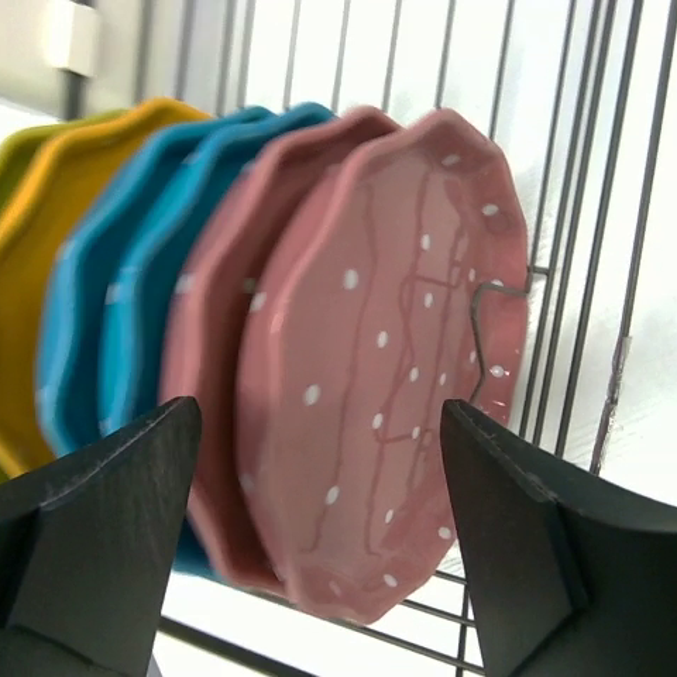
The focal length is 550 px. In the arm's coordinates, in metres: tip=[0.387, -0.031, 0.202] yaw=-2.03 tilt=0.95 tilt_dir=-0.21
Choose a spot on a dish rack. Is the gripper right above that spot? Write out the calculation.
Dish rack: pixel (598, 212)
Going straight down, the gripper lands at: (365, 400)
Offset right in the image ≈ 0.089 m
Offset up in the image ≈ 0.092 m
Image right, in the arm's axes = (cos(yaw), sin(yaw)) = (cos(-2.03), sin(-2.03)) = (-0.443, -0.896)
Image up, in the arm's axes = (-sin(yaw), cos(yaw)) = (0.896, -0.443)
Move = offset right × image right + offset up × image up = 0.089 × (-0.443, -0.896) + 0.092 × (0.896, -0.443) = (0.043, -0.120) m
New position = tip + move = (0.387, -0.031) + (0.043, -0.120) = (0.430, -0.151) m
Length of the move = √(0.043² + (-0.120)²) = 0.127 m
Lined up (within 0.02 m)? 0.127 ≥ 0.02, so no
